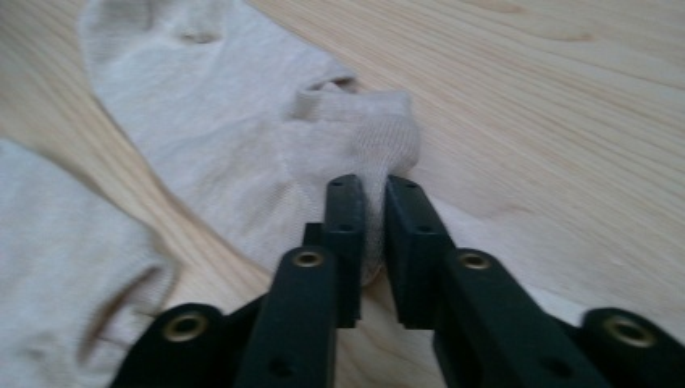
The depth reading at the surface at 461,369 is 0.063 m.
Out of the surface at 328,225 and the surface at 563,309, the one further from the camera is the surface at 563,309.
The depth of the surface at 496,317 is 0.056 m.
